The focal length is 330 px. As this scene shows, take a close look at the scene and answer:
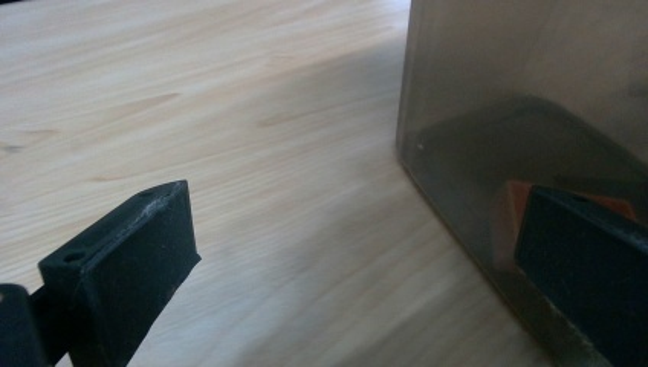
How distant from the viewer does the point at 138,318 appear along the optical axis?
6.7 centimetres

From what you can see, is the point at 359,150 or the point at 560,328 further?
the point at 359,150

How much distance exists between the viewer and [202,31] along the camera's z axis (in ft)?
0.864

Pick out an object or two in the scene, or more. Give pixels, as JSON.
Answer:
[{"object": "translucent wall", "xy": [518, 92]}]

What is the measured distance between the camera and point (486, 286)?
0.457 feet

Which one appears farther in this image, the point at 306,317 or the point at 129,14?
the point at 129,14

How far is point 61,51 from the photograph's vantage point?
24.5cm

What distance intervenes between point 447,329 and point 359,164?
89 mm

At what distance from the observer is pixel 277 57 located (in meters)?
0.243

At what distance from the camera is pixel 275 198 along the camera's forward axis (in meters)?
0.166

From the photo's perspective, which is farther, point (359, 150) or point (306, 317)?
point (359, 150)

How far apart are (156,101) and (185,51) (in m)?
0.058

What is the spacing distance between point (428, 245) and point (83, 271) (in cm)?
13.1

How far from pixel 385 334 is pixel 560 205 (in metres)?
0.081

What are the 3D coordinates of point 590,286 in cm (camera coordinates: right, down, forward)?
(5.6, 2.2, 6.9)

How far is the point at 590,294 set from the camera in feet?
0.228

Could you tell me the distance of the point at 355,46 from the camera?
252 mm

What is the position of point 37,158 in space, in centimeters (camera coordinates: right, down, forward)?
(-15.8, -1.4, 18.1)
